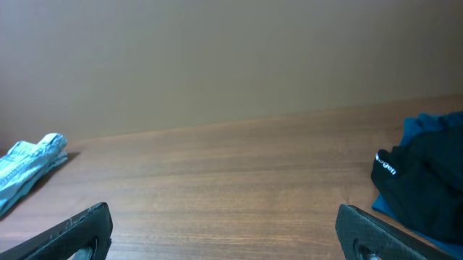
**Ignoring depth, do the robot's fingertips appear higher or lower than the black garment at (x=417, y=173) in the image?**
lower

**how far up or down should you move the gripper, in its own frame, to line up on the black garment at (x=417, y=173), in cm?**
10 cm down

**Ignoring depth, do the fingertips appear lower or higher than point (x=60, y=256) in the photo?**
higher

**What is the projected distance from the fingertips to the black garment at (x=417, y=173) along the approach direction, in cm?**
around 17 cm

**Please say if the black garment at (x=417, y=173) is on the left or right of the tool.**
right

